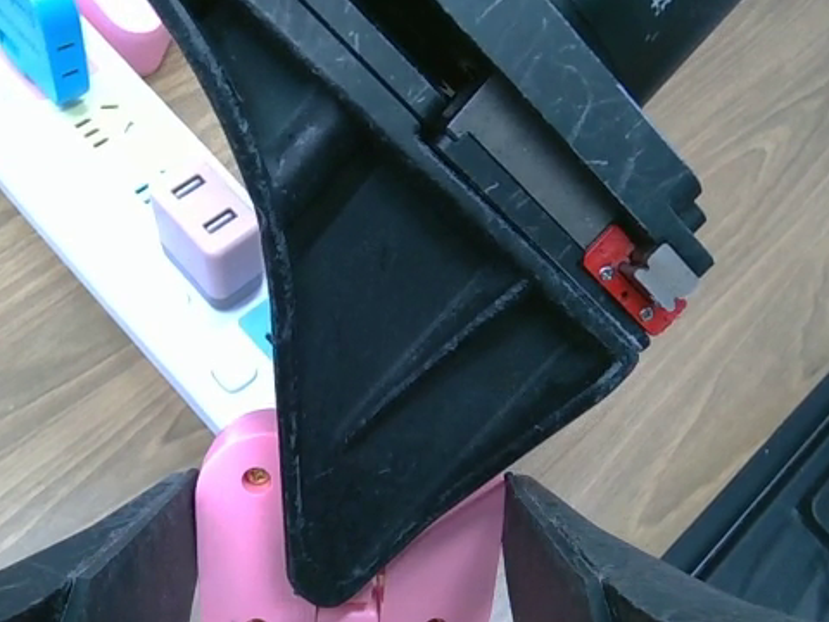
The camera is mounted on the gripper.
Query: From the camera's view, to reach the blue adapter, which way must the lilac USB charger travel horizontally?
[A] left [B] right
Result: [A]
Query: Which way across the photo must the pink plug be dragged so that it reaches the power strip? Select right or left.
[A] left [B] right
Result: [A]
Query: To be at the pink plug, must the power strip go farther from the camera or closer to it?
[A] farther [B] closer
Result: [B]
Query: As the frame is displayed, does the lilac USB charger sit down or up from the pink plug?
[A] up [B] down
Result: [A]
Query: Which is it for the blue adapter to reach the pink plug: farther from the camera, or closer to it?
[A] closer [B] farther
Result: [A]
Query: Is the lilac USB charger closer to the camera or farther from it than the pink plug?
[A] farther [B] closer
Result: [A]
